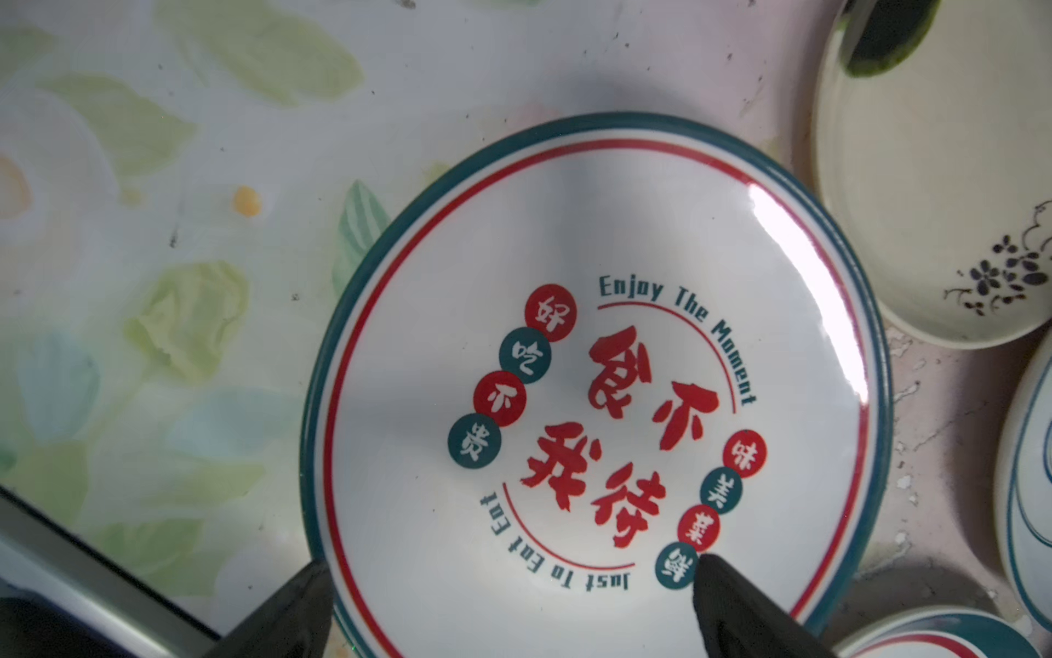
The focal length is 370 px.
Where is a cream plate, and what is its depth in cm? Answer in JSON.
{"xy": [604, 344], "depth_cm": 13.7}
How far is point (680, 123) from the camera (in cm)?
12.4
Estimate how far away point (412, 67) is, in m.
0.120
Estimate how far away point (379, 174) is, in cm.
12.2
